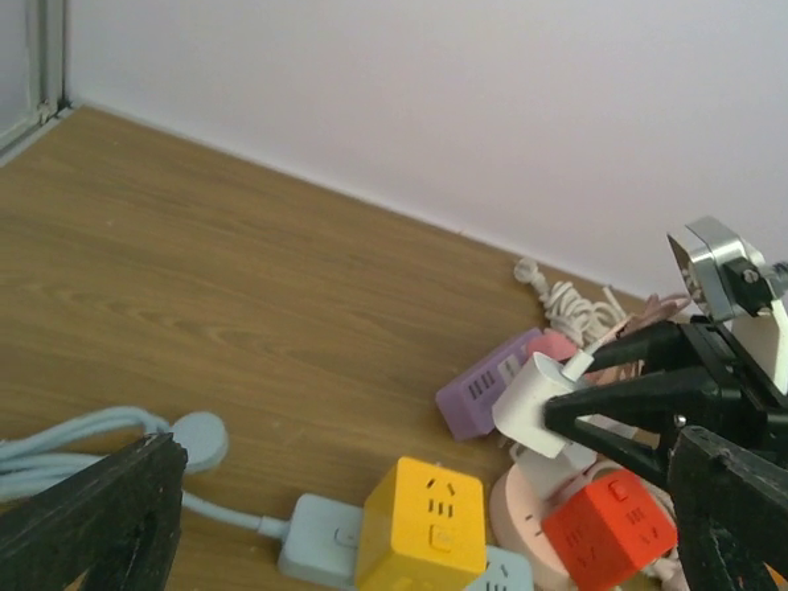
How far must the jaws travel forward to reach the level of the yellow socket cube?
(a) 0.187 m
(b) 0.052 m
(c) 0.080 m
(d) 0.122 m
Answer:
d
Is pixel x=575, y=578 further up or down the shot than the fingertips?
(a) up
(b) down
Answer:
b
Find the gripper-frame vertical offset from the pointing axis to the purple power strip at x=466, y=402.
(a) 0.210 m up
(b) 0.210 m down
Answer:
b
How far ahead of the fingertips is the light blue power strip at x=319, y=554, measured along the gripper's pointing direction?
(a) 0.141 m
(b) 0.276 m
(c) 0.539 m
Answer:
a
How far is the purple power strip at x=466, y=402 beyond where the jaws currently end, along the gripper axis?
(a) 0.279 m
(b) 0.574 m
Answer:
a
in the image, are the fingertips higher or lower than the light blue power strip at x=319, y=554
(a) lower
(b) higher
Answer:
b
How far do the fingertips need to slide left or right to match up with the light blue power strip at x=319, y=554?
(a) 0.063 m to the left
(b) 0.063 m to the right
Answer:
a
